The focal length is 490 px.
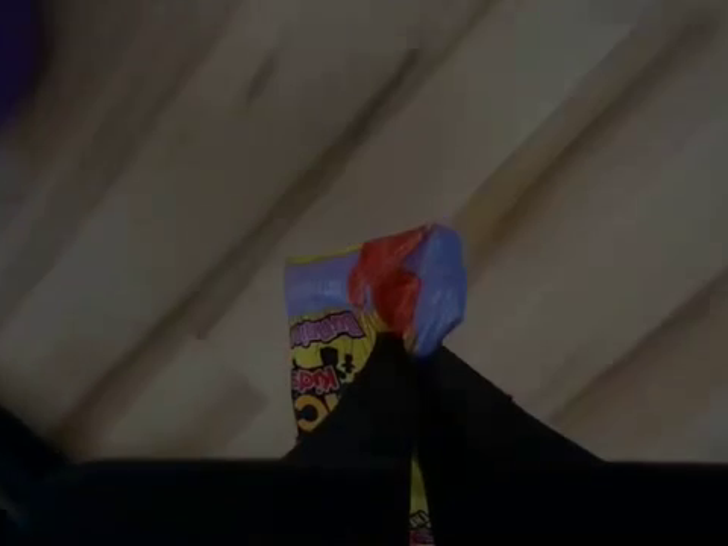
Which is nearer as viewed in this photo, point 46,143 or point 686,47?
point 686,47

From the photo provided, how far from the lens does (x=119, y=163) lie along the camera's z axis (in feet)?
0.67

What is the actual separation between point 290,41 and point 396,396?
156mm

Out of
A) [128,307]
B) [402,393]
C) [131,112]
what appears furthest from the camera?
[128,307]

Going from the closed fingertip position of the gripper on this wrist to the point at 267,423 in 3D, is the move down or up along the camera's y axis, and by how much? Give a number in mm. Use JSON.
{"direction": "down", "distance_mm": 49}

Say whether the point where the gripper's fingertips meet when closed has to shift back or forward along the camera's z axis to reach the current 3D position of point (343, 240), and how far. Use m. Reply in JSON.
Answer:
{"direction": "forward", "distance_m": 0.093}

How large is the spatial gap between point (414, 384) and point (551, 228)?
0.13m

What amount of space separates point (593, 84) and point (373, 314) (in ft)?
0.44

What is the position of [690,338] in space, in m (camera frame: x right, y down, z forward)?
(0.134, 0.027, 0.196)

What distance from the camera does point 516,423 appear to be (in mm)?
66

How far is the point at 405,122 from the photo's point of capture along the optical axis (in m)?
0.19

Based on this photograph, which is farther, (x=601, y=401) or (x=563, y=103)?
(x=601, y=401)

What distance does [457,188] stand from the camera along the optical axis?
192 mm

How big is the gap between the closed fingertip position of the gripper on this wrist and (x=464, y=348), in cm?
10.4

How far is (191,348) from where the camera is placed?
0.22m

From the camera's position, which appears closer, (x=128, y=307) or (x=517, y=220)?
(x=517, y=220)

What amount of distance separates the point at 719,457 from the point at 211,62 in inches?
10.54

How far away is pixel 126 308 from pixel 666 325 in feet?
0.76

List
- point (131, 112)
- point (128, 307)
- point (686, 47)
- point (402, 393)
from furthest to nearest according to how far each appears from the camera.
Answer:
1. point (128, 307)
2. point (131, 112)
3. point (686, 47)
4. point (402, 393)

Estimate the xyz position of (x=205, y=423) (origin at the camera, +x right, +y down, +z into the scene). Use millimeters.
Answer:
(-74, 71, 230)

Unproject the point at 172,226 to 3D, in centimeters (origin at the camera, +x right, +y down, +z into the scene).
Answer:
(-8.1, -1.9, 20.8)

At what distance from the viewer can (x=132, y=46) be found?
0.629 feet

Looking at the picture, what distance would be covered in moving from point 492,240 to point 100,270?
6.63 inches

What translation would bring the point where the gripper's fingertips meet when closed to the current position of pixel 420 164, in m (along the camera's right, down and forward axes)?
(0.010, -0.062, 0.082)

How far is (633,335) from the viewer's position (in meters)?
0.20

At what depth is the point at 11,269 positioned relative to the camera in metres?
0.22

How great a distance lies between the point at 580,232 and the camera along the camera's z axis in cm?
19.1
